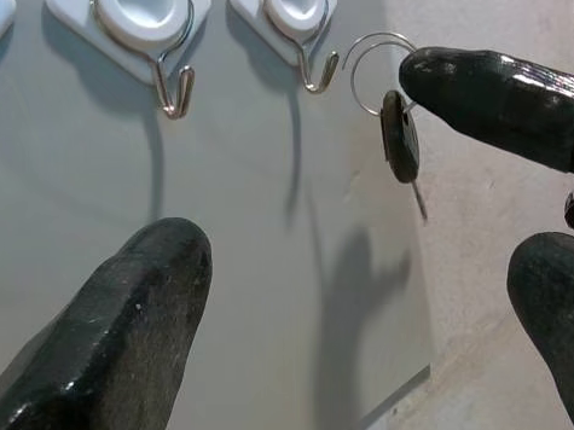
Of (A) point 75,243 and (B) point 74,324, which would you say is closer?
(B) point 74,324

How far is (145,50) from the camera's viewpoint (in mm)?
165

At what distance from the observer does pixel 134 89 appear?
167 mm

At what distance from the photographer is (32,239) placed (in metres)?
0.15

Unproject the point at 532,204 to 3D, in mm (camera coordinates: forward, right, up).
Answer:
(359, 187, 8)

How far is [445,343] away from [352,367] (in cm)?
8.4

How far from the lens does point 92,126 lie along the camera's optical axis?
0.16 m

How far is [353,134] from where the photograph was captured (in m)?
0.23

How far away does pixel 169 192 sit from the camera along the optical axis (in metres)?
0.18

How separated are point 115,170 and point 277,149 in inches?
2.64

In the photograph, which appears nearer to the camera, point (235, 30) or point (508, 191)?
point (235, 30)

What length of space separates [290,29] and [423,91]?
62 millimetres

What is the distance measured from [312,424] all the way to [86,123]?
0.16 m

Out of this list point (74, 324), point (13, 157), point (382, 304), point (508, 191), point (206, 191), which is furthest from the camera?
point (508, 191)

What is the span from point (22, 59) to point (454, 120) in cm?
13.9

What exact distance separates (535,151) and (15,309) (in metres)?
0.17

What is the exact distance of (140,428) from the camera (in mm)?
72

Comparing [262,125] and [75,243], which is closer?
[75,243]

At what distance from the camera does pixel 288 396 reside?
21.8 centimetres

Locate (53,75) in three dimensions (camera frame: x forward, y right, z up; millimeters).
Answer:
(153, -70, 42)

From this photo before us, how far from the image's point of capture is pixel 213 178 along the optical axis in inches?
7.39

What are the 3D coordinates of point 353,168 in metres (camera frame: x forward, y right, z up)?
(0.234, 0.032, 0.022)

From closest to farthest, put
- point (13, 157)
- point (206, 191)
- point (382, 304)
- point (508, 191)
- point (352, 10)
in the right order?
point (13, 157), point (206, 191), point (352, 10), point (382, 304), point (508, 191)
